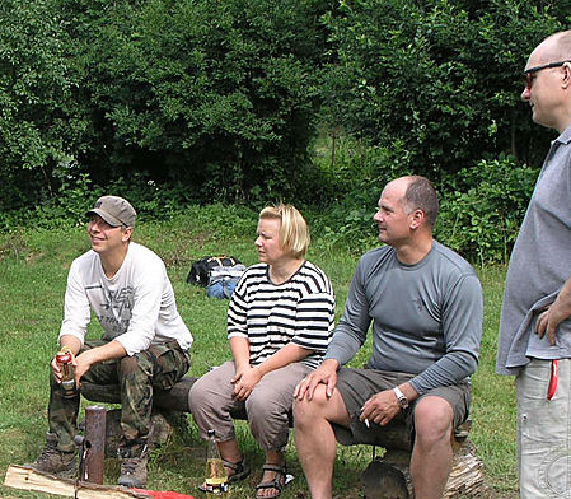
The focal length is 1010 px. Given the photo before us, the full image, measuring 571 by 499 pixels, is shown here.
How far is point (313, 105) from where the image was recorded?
14.9 metres

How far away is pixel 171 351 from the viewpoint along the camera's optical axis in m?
5.14

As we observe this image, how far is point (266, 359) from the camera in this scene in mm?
4845

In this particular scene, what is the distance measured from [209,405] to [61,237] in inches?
367

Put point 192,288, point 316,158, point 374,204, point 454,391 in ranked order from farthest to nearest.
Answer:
point 316,158 → point 374,204 → point 192,288 → point 454,391

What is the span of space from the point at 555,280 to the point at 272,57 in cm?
1188

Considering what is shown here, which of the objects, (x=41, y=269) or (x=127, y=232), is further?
(x=41, y=269)

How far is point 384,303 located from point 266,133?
1027 cm

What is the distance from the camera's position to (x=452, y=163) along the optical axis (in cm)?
1223

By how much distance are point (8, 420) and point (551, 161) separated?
153 inches

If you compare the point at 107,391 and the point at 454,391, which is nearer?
the point at 454,391

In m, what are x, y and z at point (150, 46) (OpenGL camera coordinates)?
(-1.99, 2.99, -14.73)

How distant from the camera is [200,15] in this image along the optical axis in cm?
1448

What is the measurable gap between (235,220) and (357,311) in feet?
31.4

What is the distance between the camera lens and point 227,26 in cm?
1438

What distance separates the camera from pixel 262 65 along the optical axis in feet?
47.6

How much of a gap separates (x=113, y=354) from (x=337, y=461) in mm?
1304

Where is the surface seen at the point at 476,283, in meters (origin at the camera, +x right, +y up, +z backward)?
(0.79, -0.14, -4.27)

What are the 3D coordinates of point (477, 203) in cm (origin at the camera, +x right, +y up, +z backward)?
(211, 51, -1139)

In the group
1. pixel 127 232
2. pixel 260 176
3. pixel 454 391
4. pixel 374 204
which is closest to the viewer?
pixel 454 391

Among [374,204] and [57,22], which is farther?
[57,22]

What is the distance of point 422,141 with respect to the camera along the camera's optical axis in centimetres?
1200

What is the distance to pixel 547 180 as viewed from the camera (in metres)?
3.18
